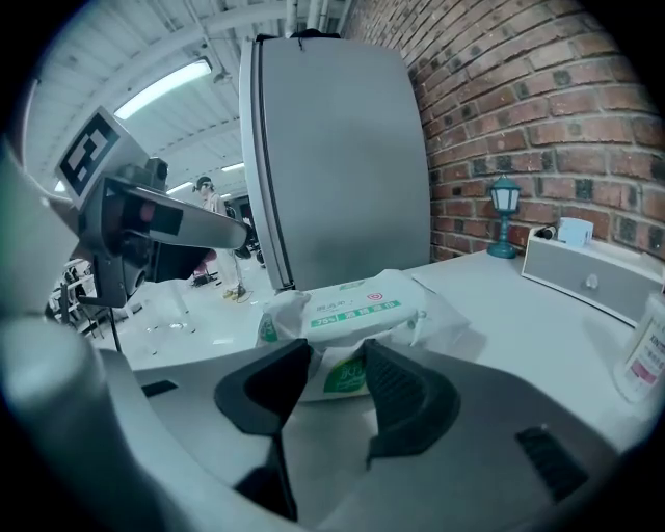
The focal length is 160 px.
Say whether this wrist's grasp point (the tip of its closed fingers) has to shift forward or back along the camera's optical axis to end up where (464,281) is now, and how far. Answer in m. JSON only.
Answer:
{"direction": "forward", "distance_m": 0.106}

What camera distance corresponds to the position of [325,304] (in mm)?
140

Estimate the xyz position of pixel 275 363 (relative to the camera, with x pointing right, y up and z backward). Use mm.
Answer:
(-29, -47, -64)

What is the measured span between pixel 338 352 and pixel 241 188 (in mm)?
4491

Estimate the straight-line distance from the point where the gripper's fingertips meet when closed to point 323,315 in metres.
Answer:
0.02

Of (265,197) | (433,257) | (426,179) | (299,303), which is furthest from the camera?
(433,257)

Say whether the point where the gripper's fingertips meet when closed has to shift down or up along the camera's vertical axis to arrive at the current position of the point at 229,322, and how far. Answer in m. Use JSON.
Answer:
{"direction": "down", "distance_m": 0.555}

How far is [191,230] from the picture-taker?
0.09 m

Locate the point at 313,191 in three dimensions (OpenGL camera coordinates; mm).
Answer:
(-62, 189, -386)

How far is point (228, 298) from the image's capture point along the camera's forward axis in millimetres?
1881

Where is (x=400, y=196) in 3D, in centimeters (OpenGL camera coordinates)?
(19.4, 20.6, -44.1)

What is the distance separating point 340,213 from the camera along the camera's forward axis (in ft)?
1.37

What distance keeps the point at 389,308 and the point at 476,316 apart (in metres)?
0.12

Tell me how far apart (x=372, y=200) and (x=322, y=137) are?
21.9cm

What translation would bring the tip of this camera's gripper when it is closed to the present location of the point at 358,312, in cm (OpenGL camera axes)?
(2.5, 1.4, -1.7)

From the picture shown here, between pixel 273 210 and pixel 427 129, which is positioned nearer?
pixel 273 210

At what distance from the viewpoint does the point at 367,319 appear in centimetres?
11.6

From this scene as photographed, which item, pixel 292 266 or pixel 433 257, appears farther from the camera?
pixel 433 257

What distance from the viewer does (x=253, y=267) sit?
300.6 centimetres

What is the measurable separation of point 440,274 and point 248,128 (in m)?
0.54

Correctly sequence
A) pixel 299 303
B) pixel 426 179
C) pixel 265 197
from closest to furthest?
pixel 299 303, pixel 265 197, pixel 426 179

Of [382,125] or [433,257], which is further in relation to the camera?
[433,257]

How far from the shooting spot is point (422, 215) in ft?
1.55

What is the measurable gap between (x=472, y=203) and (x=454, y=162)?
0.15m

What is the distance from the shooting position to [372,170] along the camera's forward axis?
1.317 feet

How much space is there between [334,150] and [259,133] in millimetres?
200

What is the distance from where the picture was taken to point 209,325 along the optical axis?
52.38 inches
